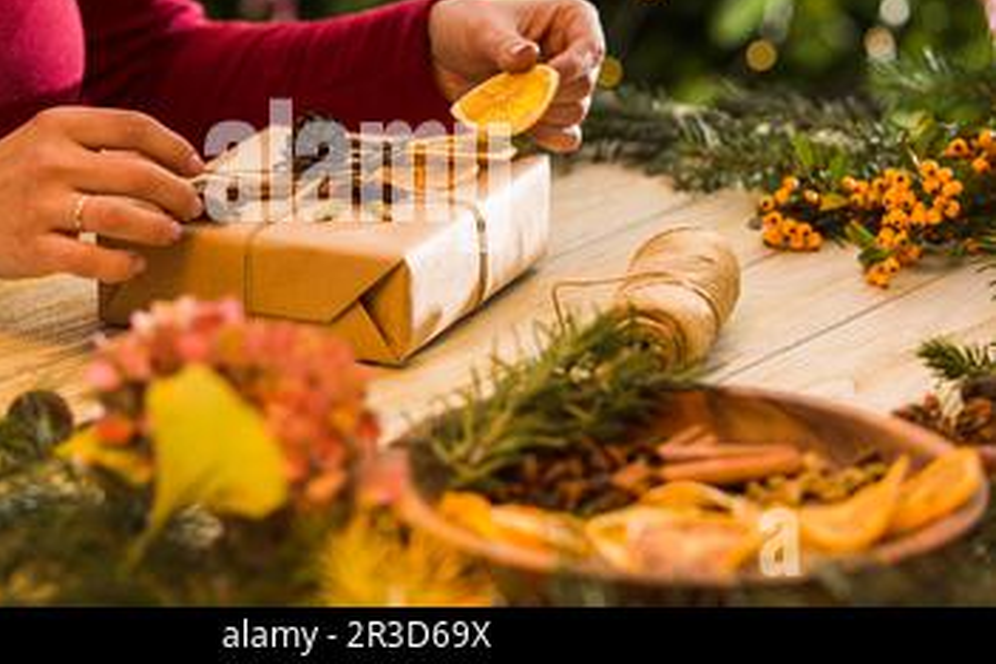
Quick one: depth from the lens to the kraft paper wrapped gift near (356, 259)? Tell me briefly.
Close to 5.1 ft.
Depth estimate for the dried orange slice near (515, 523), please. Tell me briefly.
Looks like 4.2 ft.
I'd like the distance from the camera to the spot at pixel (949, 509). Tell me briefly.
Looks like 4.1 ft.
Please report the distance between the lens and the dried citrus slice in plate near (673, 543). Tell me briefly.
Maybe 4.0 ft.
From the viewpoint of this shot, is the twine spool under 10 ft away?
Yes.
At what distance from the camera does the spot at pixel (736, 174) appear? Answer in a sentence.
The camera is 6.2 ft from the spot at pixel (736, 174).
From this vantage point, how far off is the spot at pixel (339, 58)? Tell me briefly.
Approximately 6.4 ft.
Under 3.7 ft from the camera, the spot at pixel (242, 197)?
No.
